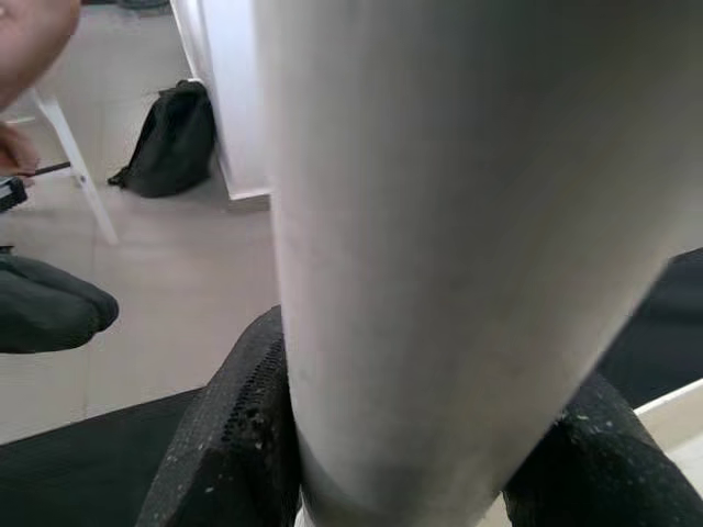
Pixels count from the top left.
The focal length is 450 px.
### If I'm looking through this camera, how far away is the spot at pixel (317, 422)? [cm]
5.9 centimetres

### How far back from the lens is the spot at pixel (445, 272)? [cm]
4.7 centimetres

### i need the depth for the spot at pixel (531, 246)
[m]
0.044 metres

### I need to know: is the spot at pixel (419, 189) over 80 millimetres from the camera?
No

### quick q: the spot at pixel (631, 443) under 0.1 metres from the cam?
Yes

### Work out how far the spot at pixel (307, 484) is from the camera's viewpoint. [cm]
7.0 centimetres

